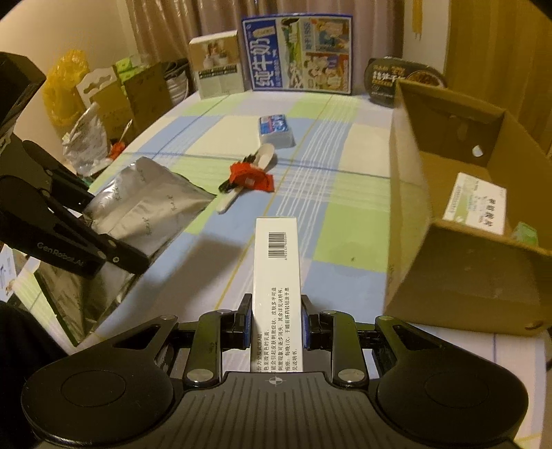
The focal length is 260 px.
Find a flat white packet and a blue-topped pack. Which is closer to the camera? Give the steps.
Flat white packet: pixel (478, 204), depth ~ 21.8 cm
Blue-topped pack: pixel (276, 131), depth ~ 41.1 cm
Compare the depths: 21.8 < 41.1
Answer: flat white packet
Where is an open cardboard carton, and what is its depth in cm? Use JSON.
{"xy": [459, 266], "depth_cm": 13.9}
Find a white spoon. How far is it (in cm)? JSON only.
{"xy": [265, 155], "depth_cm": 40.6}
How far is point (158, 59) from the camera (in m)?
1.47
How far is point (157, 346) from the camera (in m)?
0.07
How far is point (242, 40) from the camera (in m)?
0.55
